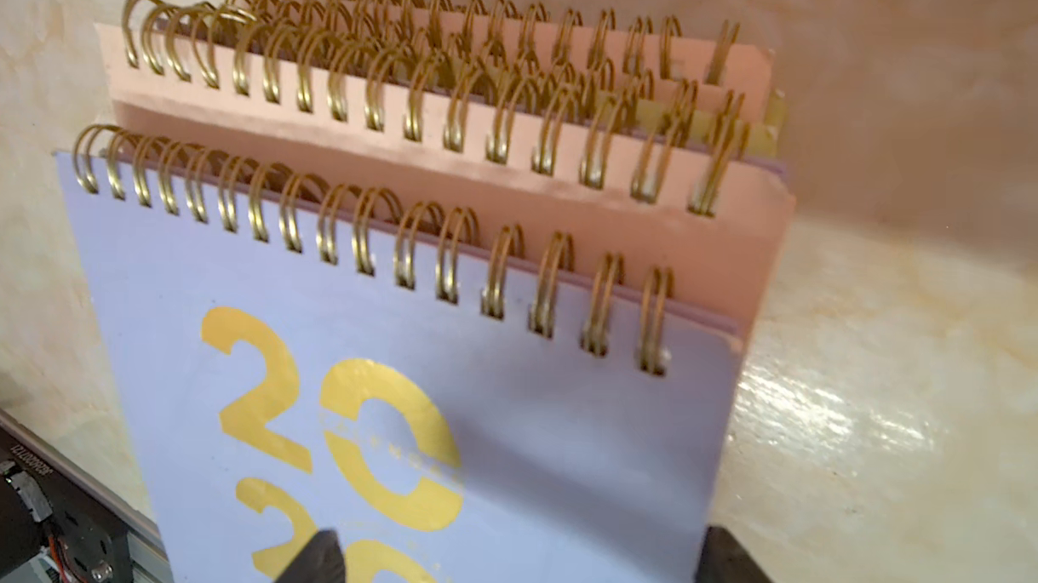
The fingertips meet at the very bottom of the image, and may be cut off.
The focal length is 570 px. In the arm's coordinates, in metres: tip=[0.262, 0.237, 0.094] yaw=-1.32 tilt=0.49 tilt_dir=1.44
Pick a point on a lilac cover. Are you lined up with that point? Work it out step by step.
Lilac cover: pixel (444, 434)
Where the gripper would land: (547, 514)
Error right in the image ≈ -0.021 m
Error up in the image ≈ 0.011 m
Image right, in the arm's axes = (cos(yaw), sin(yaw)) = (cos(-1.32), sin(-1.32)) = (0.248, -0.969)
Image up, in the arm's axes = (-sin(yaw), cos(yaw)) = (0.969, 0.248)
Move = error right × image right + error up × image up = -0.021 × (0.248, -0.969) + 0.011 × (0.969, 0.248) = (0.005, 0.023) m
New position = tip + move = (0.262, 0.237) + (0.005, 0.023) = (0.267, 0.260) m
Length of the move = √(0.005² + 0.023²) = 0.024 m
Lined up (within 0.02 m)? 0.024 ≥ 0.02, so no
